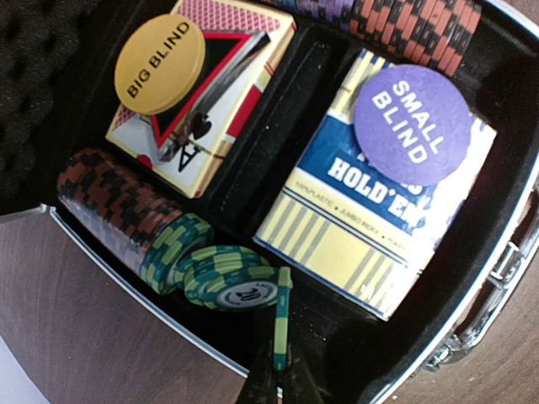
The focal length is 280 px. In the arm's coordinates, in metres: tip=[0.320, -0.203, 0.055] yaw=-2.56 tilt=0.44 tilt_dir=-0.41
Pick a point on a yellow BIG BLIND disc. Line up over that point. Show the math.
Yellow BIG BLIND disc: pixel (160, 62)
Going straight down, the gripper lands at: (301, 312)
Gap right in the picture ≈ -0.053 m
Gap up in the picture ≈ 0.115 m
Picture right, in the arm's axes = (cos(yaw), sin(yaw)) = (cos(-2.56), sin(-2.56)) = (-0.836, -0.549)
Picture up, in the arm's axes = (-sin(yaw), cos(yaw)) = (0.549, -0.836)
Move = gap right × picture right + gap up × picture up = -0.053 × (-0.836, -0.549) + 0.115 × (0.549, -0.836) = (0.107, -0.067) m
Target = tip + move = (0.320, -0.203) + (0.107, -0.067) = (0.427, -0.270) m
Length of the move = √(0.107² + (-0.067)²) = 0.126 m
Lined up to begin with (within 0.02 m)? 0.126 ≥ 0.02, so no
